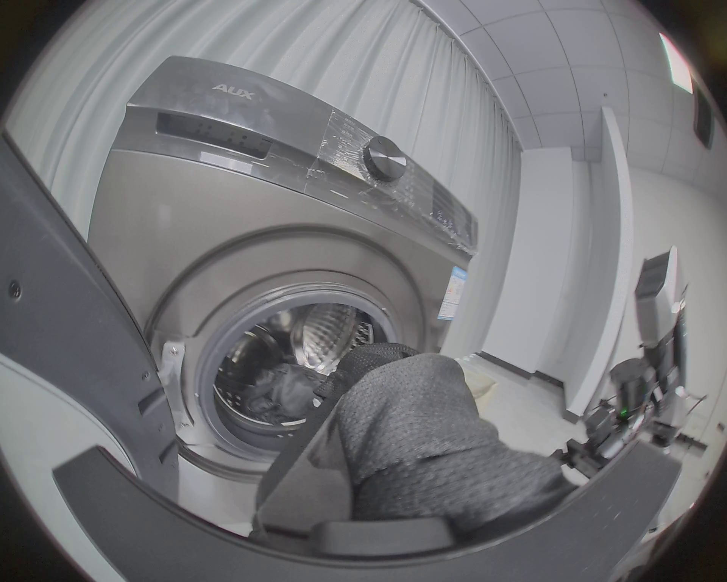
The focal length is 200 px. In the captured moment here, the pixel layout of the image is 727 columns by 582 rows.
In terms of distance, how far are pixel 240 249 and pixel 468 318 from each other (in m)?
1.913

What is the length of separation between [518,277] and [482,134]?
1.623 meters

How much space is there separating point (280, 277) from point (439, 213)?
0.261 metres

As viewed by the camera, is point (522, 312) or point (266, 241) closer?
point (266, 241)

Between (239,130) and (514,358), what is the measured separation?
2.823 m

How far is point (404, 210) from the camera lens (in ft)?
0.846

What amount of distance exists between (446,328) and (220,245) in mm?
425

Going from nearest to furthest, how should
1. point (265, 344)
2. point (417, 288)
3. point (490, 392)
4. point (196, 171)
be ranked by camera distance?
1. point (196, 171)
2. point (417, 288)
3. point (265, 344)
4. point (490, 392)

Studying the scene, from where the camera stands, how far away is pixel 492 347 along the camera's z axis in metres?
2.137

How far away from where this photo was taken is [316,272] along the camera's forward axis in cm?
23.0

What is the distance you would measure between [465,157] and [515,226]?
4.752ft

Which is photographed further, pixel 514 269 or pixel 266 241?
pixel 514 269

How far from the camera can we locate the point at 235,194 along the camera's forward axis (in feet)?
0.503

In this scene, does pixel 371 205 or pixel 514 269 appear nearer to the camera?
pixel 371 205

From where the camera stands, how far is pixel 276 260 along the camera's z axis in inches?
7.85

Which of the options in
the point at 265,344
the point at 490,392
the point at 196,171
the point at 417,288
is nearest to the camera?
the point at 196,171

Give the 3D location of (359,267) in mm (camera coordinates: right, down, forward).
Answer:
(-3, -31, 259)

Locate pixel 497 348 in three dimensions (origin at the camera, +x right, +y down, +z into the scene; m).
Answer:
(1.672, 0.710, 2.093)

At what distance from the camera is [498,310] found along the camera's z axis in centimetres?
212.3

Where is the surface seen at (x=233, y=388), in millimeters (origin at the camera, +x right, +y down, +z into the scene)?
(-274, 208, 347)

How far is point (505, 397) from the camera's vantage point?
1.256 m

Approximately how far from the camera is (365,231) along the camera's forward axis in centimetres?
24.0

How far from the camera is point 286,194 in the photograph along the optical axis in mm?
179
